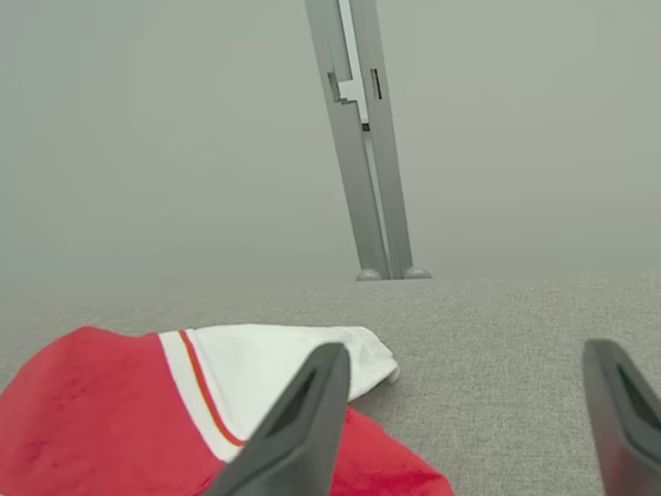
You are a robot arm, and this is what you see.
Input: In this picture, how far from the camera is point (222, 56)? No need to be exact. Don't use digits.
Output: thirty-one inches
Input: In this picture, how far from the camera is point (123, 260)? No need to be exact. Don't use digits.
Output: thirty-seven inches
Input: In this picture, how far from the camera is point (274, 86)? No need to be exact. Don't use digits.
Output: thirty inches
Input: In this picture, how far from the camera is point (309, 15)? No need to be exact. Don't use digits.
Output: twenty-nine inches
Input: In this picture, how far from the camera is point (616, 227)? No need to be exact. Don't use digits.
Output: twenty-eight inches
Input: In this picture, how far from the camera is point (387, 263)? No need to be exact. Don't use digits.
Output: thirty-two inches
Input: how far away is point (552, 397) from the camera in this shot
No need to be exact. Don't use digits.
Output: eleven inches
